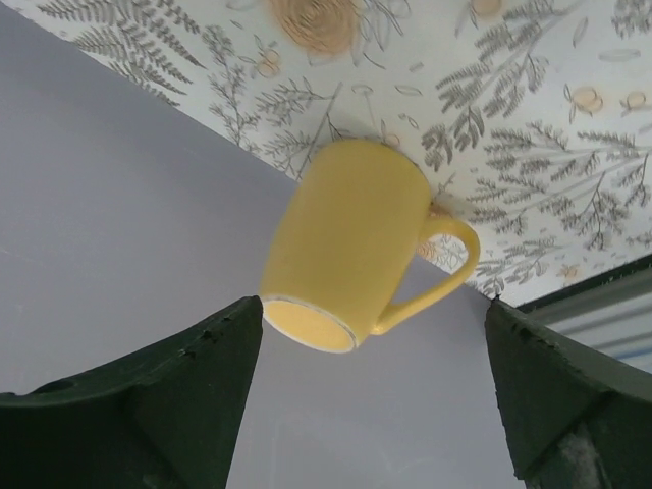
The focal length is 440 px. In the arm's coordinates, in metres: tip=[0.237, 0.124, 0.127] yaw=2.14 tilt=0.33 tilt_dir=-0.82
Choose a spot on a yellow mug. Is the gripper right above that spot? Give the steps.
Yellow mug: pixel (356, 224)
Spot straight below the gripper: (451, 105)
Offset right in the image ≈ -0.031 m
Offset up in the image ≈ -0.042 m
Image right, in the arm's axes = (cos(yaw), sin(yaw)) = (cos(2.14), sin(2.14)) = (-0.539, 0.842)
Image up, in the arm's axes = (-sin(yaw), cos(yaw)) = (-0.842, -0.539)
Move = offset right × image right + offset up × image up = -0.031 × (-0.539, 0.842) + (-0.042) × (-0.842, -0.539) = (0.052, -0.003) m
Target = tip + move = (0.237, 0.124) + (0.052, -0.003) = (0.289, 0.121) m
Length of the move = √(0.052² + (-0.003)²) = 0.052 m
Lined up (within 0.02 m)? 0.052 ≥ 0.02, so no
